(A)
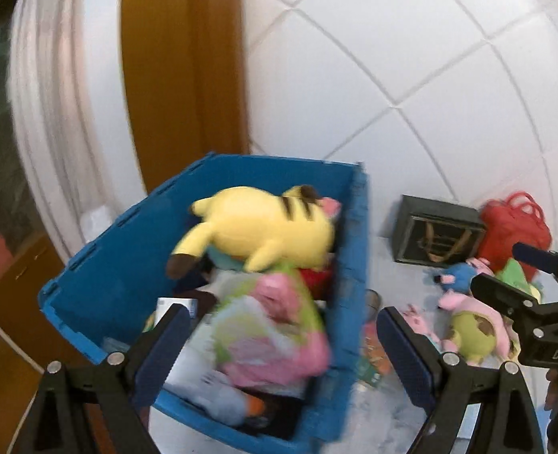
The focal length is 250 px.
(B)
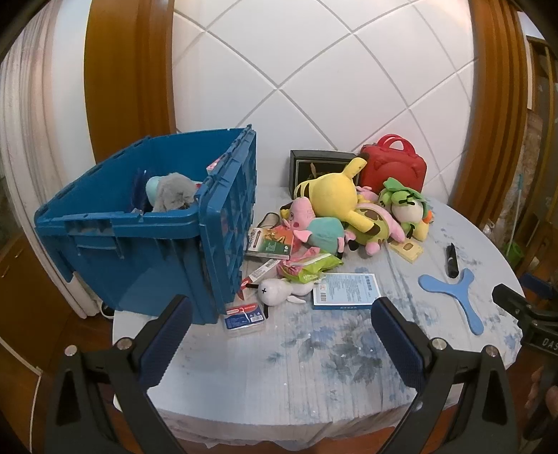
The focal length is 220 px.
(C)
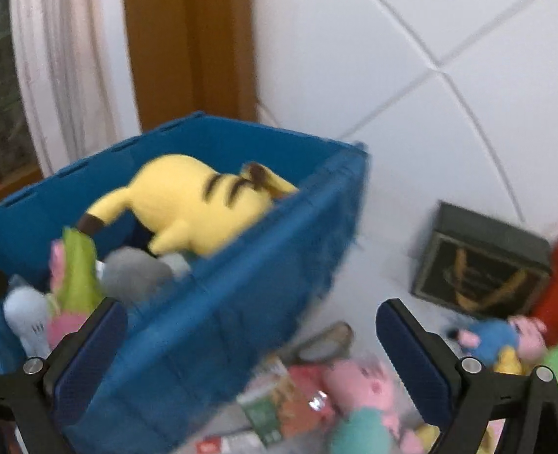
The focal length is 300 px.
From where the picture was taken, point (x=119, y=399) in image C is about 18.8 cm away.
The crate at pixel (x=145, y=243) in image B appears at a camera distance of 26.3 cm.
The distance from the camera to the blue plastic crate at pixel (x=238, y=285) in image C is 26.6 cm.
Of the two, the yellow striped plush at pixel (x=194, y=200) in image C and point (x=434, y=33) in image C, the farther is point (x=434, y=33) in image C.
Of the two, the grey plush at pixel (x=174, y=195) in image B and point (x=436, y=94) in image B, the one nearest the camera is the grey plush at pixel (x=174, y=195) in image B.
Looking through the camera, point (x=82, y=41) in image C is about 100.3 cm away.
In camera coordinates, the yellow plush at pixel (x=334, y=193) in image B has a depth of 58.2 cm.
